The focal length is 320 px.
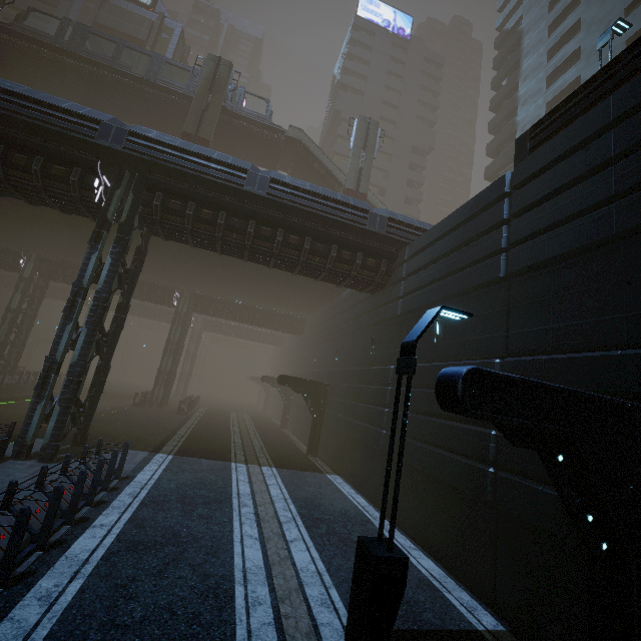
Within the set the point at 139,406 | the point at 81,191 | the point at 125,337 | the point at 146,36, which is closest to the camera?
the point at 81,191

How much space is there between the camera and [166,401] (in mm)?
32844

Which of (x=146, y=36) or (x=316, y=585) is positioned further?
(x=146, y=36)

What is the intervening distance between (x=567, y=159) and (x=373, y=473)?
1304 centimetres

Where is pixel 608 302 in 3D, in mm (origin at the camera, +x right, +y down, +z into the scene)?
(5900, -359, 6566)

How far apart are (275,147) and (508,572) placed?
33.7 m

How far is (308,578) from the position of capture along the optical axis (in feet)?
24.4

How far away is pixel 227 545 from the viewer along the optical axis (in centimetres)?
822

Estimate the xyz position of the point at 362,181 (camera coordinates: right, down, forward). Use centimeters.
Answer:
(378, -1263, 2917)

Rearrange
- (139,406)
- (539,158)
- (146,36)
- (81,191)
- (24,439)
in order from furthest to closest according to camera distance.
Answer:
1. (146,36)
2. (139,406)
3. (81,191)
4. (24,439)
5. (539,158)

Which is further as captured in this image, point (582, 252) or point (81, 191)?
point (81, 191)

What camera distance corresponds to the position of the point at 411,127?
50969 millimetres

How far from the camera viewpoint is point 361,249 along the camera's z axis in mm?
15969

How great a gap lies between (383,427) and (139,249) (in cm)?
1446

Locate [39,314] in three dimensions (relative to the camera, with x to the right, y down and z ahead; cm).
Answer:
(-4703, -92, 5366)

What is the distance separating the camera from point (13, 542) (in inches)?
219

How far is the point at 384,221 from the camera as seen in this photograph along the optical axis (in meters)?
16.0

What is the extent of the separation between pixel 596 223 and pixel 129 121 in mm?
38448

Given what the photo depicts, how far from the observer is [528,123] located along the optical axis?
2978 centimetres

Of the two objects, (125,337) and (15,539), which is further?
(125,337)

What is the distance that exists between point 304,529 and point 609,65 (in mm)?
15126

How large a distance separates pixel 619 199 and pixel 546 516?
22.2 feet

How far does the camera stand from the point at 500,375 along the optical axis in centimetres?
481
